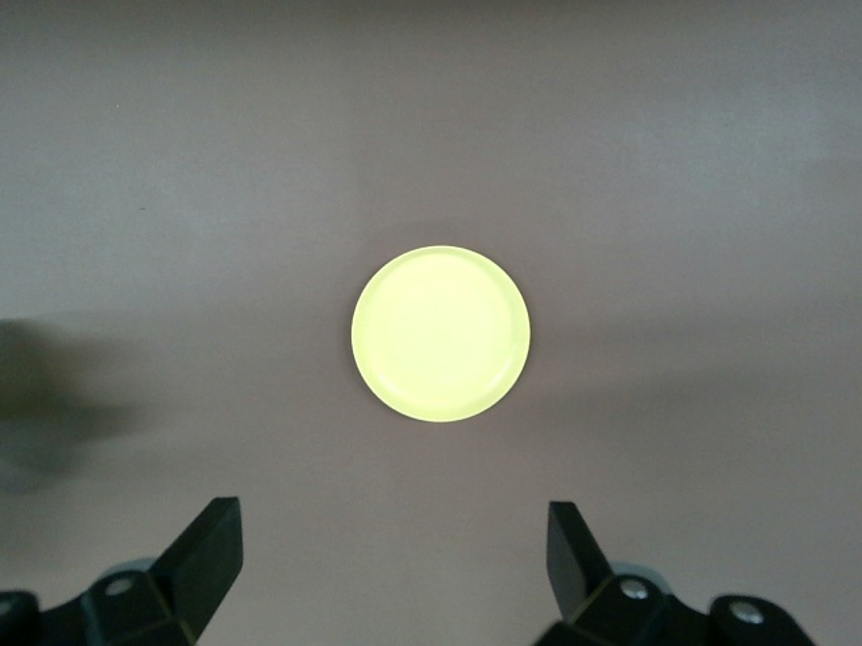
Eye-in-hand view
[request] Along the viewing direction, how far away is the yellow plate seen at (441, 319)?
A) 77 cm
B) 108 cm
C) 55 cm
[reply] C
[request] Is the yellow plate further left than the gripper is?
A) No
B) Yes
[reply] A
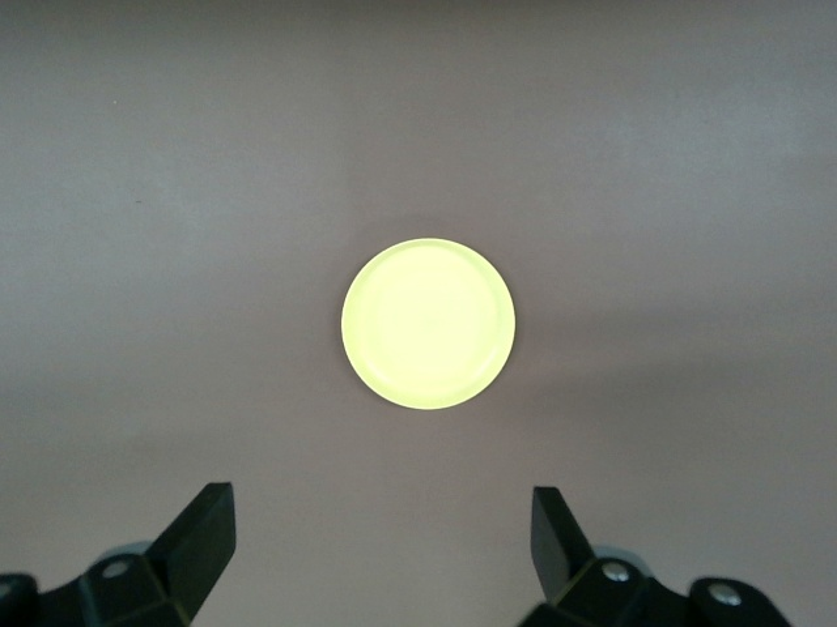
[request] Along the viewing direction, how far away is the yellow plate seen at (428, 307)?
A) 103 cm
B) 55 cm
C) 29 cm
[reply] B
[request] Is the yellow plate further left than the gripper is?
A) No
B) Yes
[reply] A
